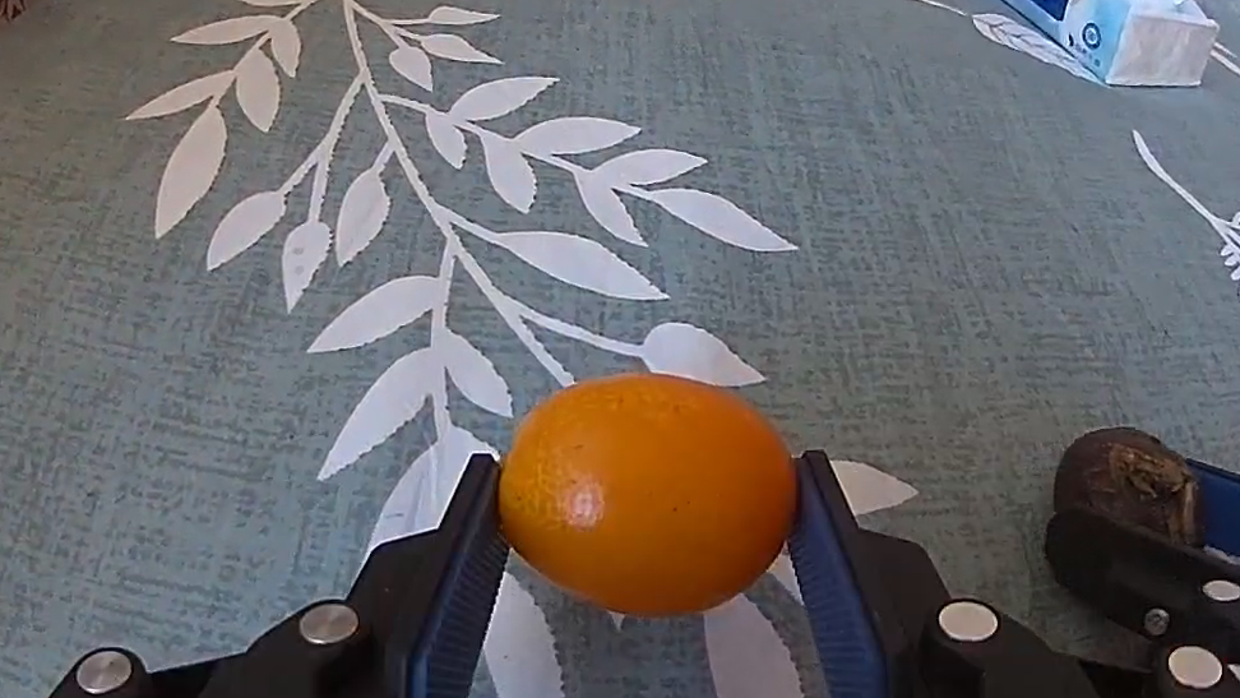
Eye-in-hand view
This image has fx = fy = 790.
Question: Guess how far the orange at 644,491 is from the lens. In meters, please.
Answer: 0.101 m.

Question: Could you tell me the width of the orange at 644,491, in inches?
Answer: 1.7 in.

